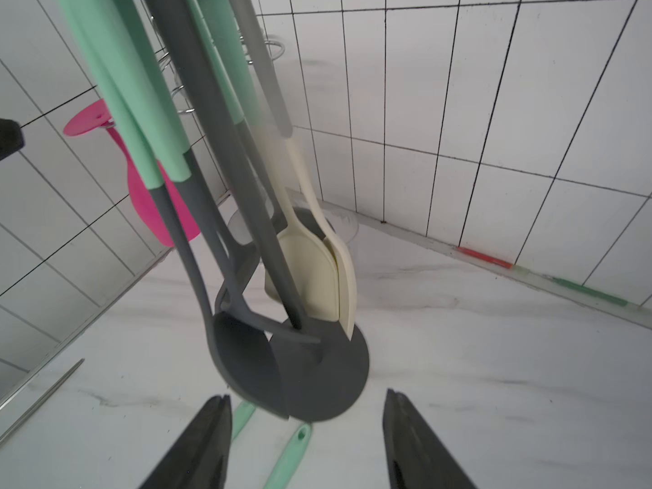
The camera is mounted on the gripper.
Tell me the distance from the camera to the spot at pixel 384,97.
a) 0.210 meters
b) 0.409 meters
b
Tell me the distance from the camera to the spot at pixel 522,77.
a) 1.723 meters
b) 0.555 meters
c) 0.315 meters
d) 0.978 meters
c
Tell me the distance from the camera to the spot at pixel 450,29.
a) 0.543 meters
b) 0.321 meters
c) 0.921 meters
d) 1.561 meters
b
